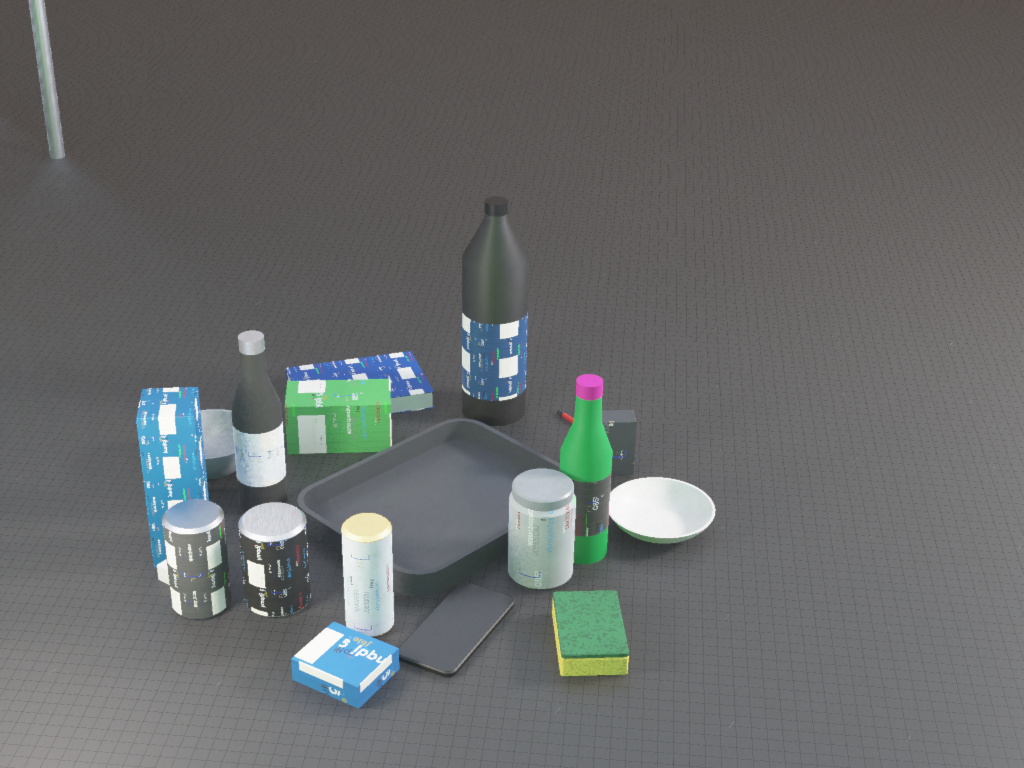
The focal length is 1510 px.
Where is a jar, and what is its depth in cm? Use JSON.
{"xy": [541, 529], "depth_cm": 168.8}
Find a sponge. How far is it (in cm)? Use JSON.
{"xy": [589, 633], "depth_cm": 162.0}
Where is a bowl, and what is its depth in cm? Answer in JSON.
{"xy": [661, 509], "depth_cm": 187.9}
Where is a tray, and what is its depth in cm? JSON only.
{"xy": [429, 501], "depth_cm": 188.7}
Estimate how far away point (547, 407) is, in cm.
210.3
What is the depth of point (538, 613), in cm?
169.9
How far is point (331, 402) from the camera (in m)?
1.96
